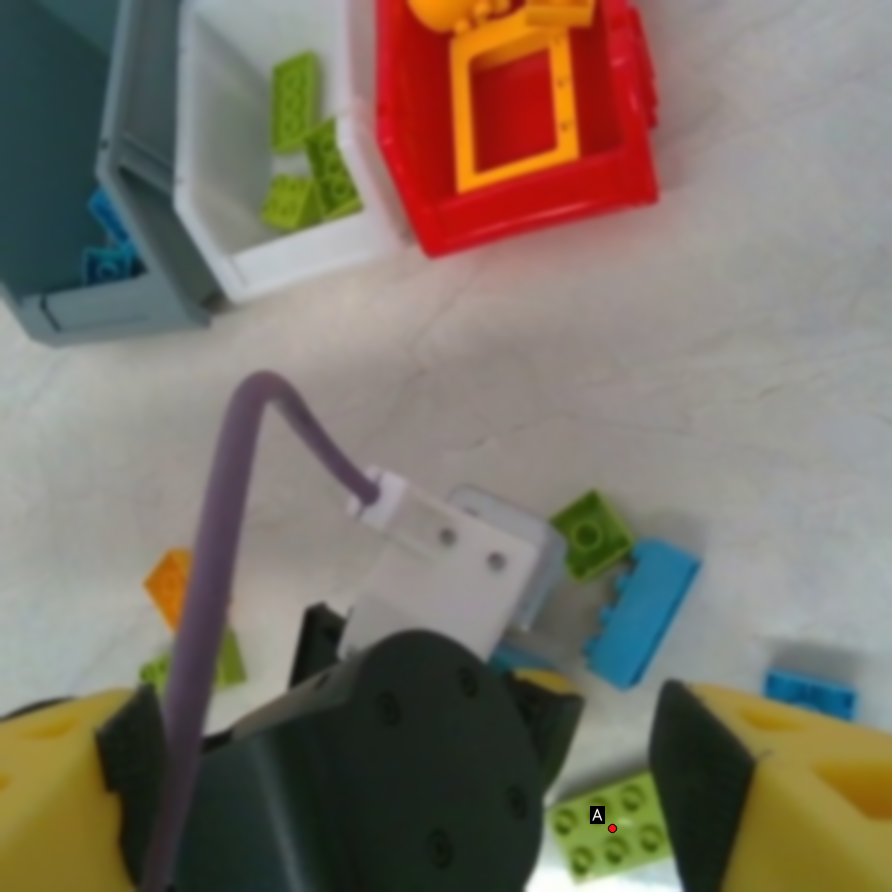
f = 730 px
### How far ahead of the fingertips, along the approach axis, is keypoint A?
137 mm.

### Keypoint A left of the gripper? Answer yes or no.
No.

